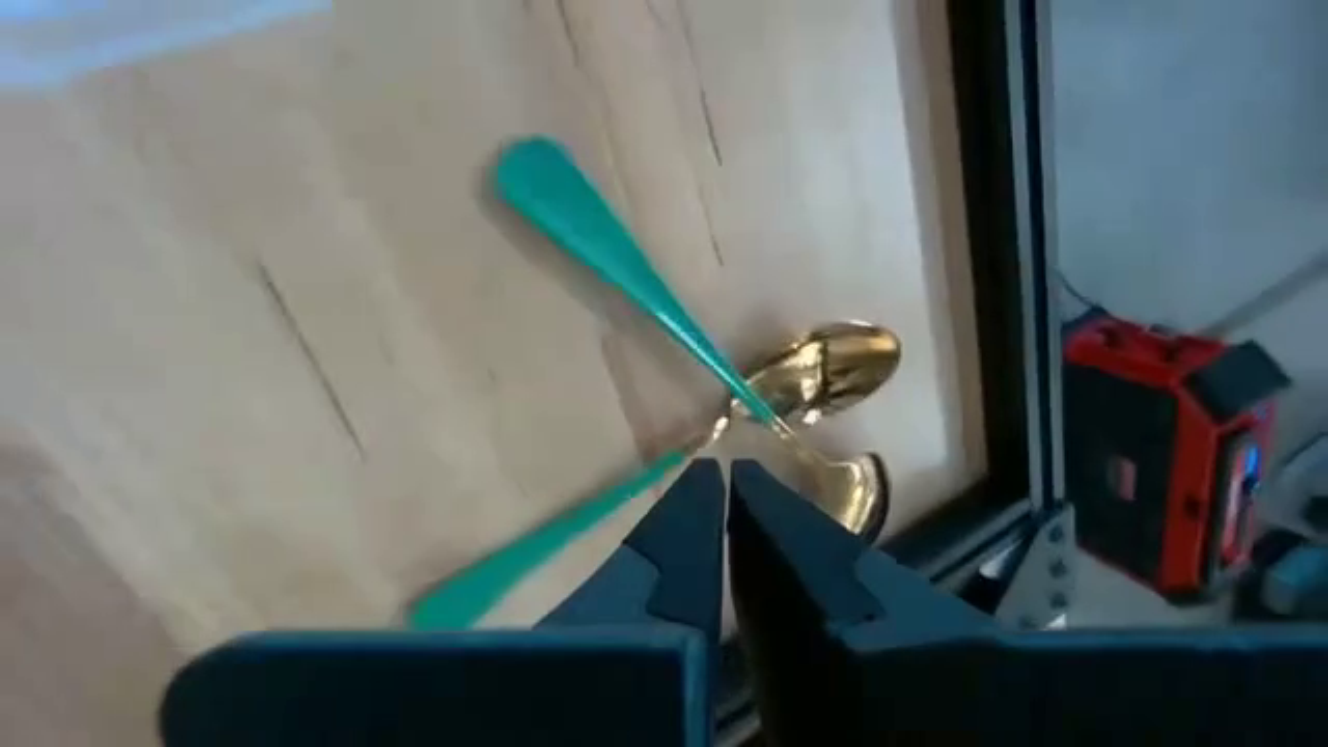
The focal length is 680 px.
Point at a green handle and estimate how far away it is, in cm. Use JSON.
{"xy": [542, 183], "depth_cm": 17.2}
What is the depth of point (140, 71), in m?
0.134
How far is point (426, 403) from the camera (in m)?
0.179
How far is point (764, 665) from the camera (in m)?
0.082
